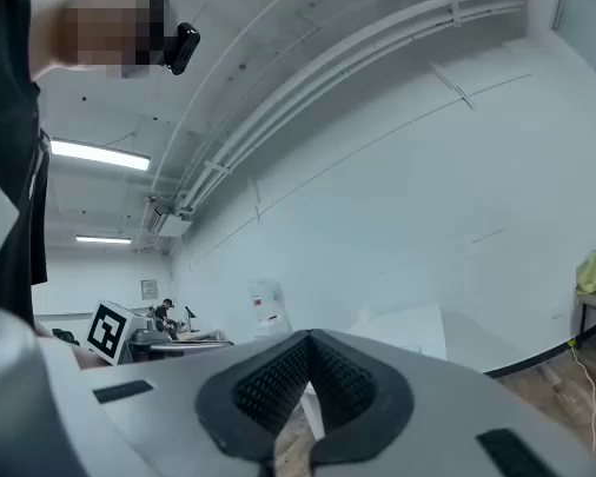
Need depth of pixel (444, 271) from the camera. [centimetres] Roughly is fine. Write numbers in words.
ninety-six centimetres
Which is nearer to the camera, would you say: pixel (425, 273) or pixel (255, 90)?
pixel (425, 273)
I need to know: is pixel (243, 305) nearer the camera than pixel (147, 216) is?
yes
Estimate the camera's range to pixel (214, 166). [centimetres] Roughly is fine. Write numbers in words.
one hundred eighty-two centimetres
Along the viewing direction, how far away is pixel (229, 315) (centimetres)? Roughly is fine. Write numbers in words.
two hundred forty-five centimetres
